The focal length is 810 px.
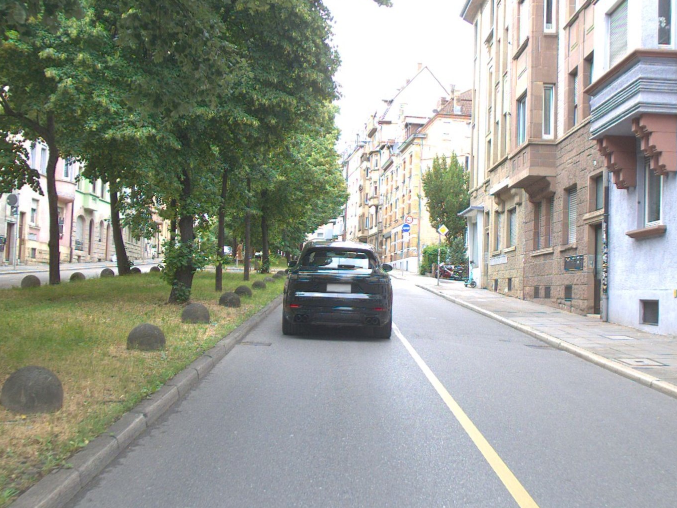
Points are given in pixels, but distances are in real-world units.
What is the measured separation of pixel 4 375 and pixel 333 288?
6254 millimetres

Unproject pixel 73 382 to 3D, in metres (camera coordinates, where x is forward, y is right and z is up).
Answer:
(8.06, -2.62, -1.21)

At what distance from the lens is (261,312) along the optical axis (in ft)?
60.1

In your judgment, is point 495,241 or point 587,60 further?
point 495,241

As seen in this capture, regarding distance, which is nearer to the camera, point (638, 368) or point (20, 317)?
point (638, 368)

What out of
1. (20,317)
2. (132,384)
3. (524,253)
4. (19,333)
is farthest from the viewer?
(524,253)

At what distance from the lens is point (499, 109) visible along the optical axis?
3219 cm

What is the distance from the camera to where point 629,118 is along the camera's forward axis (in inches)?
649

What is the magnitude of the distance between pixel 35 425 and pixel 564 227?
66.1 ft

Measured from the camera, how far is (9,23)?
6.48 meters

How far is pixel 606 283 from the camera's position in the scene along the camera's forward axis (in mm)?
19684

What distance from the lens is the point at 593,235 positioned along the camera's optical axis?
2152 cm

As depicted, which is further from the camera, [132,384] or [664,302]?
[664,302]

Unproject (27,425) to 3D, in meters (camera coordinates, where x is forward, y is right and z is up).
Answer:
(6.02, -2.29, -1.20)

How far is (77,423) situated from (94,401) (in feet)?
2.92

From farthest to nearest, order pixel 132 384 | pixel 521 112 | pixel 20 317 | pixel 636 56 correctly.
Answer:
pixel 521 112, pixel 636 56, pixel 20 317, pixel 132 384

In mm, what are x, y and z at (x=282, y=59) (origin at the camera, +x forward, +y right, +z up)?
(17058, -1185, 3931)

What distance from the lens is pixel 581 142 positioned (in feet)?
73.6

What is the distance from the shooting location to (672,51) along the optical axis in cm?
1570

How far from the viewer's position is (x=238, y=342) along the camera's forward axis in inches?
506

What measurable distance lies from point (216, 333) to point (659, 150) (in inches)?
366

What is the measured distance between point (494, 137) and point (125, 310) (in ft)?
69.0

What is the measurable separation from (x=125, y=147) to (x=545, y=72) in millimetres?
14780
